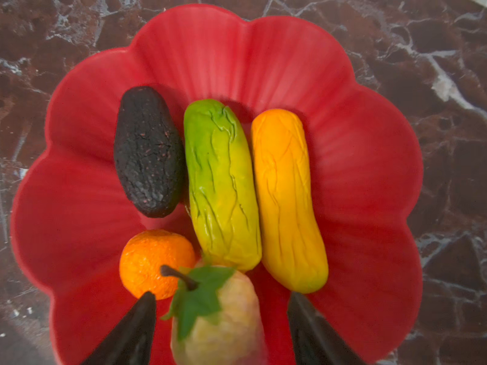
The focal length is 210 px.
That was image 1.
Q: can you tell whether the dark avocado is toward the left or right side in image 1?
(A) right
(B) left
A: B
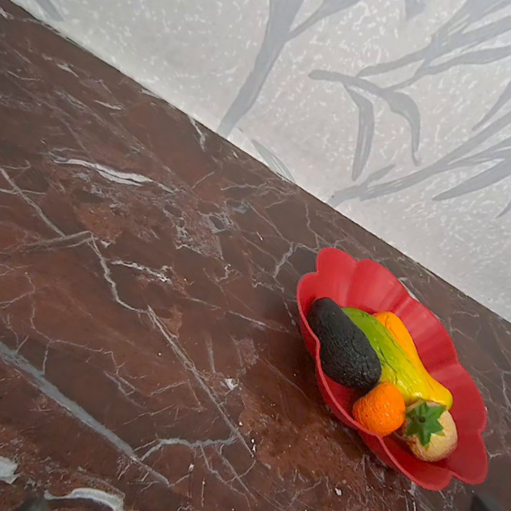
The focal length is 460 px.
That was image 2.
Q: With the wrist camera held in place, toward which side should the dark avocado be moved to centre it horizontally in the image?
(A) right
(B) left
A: B
